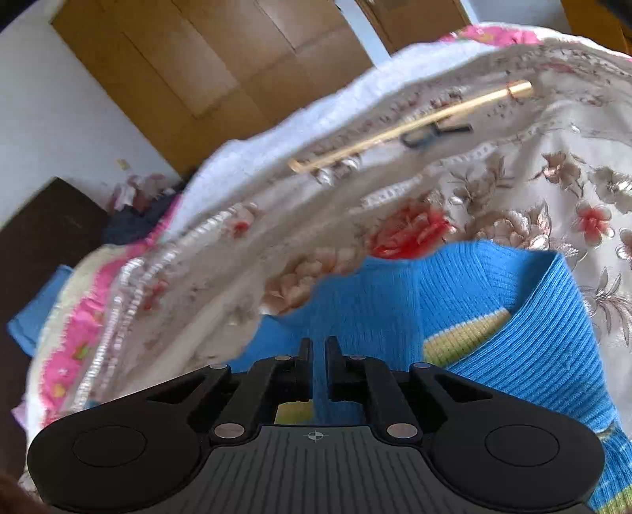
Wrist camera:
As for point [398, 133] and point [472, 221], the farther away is point [398, 133].
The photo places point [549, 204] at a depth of 19 centimetres.
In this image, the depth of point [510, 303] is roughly 17 centimetres.
